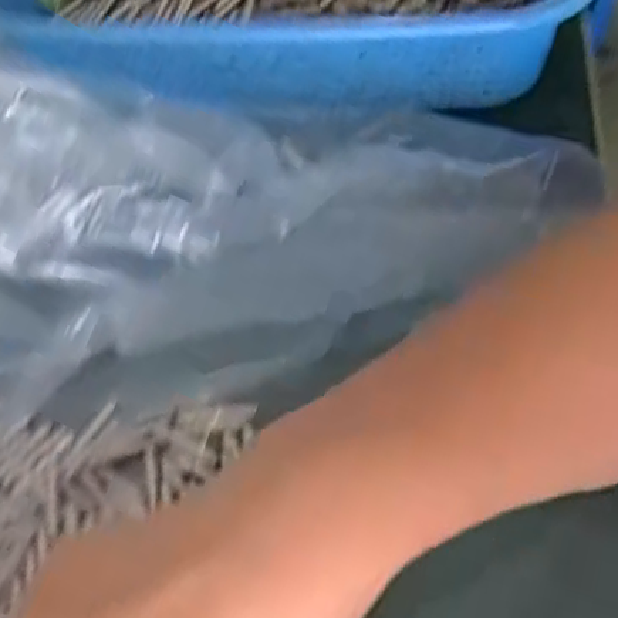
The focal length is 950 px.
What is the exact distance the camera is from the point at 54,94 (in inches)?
11.65

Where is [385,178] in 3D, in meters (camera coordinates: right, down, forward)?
(0.031, -0.053, 0.385)

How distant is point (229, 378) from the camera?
1.188 ft

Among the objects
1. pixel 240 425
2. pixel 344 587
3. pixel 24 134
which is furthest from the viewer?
pixel 240 425

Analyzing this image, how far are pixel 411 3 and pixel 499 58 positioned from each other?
0.226 feet

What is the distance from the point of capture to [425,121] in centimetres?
38.5

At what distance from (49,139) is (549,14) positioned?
7.48 inches

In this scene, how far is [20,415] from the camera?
1.191 feet

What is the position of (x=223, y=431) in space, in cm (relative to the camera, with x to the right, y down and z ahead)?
(-3.2, 4.5, 35.6)

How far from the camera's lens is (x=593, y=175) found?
368 millimetres

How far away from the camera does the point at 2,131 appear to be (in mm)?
292

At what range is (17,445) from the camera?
36.1 cm

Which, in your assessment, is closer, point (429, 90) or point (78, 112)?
point (78, 112)

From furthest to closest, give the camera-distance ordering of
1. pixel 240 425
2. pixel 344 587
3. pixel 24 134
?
pixel 240 425 > pixel 24 134 > pixel 344 587

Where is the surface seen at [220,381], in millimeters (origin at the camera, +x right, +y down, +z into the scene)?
(-33, 27, 362)

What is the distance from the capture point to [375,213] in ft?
1.283

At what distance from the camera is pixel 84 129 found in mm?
300

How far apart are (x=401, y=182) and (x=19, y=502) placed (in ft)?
0.624

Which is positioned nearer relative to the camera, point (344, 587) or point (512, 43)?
point (344, 587)

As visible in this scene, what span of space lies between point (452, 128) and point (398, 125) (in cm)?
2.2

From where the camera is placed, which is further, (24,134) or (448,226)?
(448,226)

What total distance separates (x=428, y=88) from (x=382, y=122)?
0.127ft
